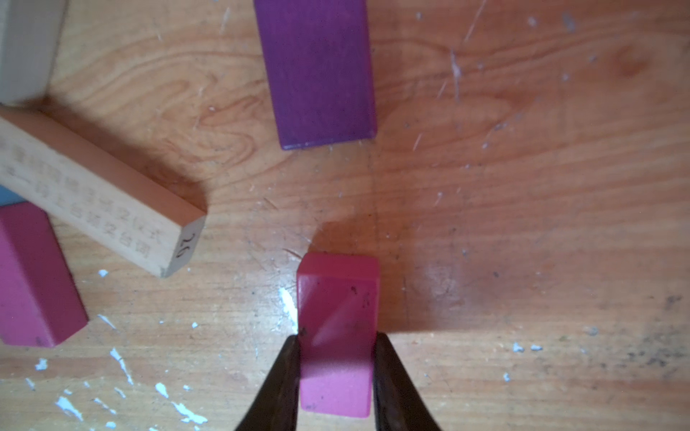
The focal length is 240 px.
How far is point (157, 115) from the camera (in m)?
0.090
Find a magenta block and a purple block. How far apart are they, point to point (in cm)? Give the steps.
Magenta block: pixel (336, 279), depth ≈ 8.0 cm
Purple block: pixel (314, 33), depth ≈ 6.4 cm
Difference in the image plane ≈ 6.5 cm
Depth difference = 8.0 − 6.4 = 1.6 cm
Total distance = √(difference in the image plane² + depth difference²) = √(6.5² + 1.6²) = 6.7 cm
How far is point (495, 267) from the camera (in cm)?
9.1
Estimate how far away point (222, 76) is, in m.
0.083
